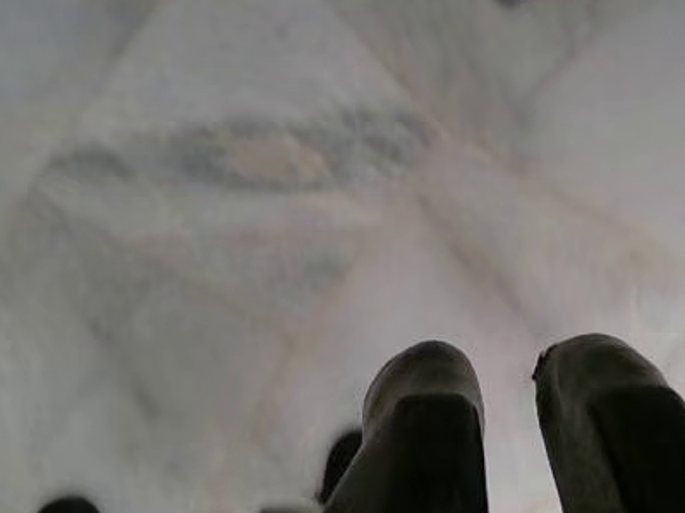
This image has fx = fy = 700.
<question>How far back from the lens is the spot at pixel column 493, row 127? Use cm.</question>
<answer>67.1 cm</answer>
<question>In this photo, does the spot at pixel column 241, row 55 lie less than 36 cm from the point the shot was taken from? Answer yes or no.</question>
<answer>no</answer>
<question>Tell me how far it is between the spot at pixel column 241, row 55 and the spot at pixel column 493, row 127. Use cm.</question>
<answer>26.3 cm</answer>
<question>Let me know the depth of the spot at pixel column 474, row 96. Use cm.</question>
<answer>67.9 cm</answer>
